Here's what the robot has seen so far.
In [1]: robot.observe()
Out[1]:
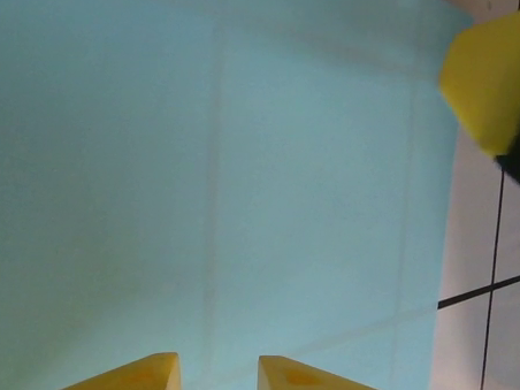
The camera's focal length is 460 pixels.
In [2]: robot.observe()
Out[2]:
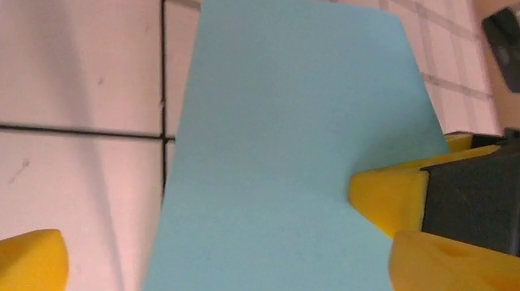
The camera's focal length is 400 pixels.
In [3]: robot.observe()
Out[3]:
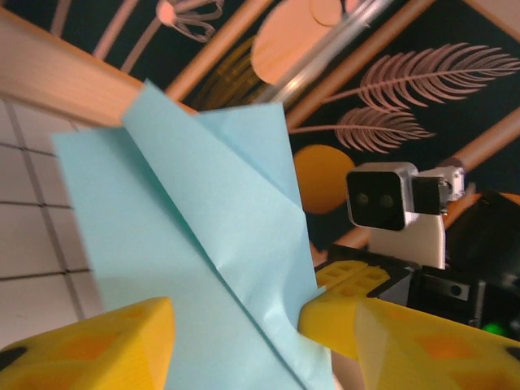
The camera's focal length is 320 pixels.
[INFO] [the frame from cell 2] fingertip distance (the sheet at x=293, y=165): 0.103 metres.
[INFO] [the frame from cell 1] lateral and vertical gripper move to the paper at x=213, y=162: Left 0.001 metres, then up 0.030 metres.
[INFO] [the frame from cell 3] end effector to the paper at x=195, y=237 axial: 0.044 metres.
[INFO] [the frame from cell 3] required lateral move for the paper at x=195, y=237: Left.
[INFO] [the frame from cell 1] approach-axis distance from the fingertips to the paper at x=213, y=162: 0.045 metres.
